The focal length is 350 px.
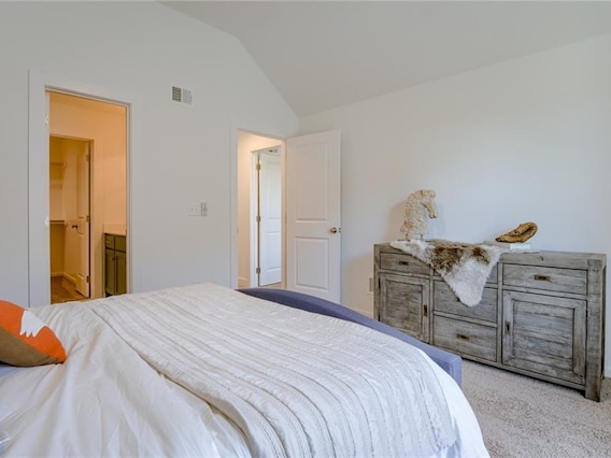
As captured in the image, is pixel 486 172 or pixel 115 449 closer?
pixel 115 449

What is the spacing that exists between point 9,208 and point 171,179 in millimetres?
1154

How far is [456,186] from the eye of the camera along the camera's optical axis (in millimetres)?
3058

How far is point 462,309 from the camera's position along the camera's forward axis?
8.33 feet

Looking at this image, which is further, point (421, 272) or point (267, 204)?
point (267, 204)

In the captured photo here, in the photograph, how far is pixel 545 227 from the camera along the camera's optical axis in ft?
8.56

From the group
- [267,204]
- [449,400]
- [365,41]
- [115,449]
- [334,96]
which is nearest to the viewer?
[115,449]

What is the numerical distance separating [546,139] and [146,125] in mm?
3127

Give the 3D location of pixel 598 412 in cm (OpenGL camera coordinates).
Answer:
(159, -99, -192)

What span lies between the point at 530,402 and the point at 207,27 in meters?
3.87

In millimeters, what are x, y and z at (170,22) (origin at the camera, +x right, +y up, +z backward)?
(-1180, 1808, -3038)

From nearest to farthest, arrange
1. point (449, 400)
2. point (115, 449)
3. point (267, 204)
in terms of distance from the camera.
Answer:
1. point (115, 449)
2. point (449, 400)
3. point (267, 204)

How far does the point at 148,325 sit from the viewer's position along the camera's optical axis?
129cm

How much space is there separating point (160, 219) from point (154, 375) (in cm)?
241

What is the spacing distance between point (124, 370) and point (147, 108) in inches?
103

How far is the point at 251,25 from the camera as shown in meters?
3.27

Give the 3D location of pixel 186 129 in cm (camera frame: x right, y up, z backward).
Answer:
(-109, 91, -318)

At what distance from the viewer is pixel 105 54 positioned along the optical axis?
2688mm

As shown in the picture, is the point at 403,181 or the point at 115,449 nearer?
the point at 115,449

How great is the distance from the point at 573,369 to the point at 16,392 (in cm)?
265

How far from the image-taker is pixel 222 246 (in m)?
3.45

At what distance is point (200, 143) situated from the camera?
328 centimetres

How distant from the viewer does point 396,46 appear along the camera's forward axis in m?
3.01
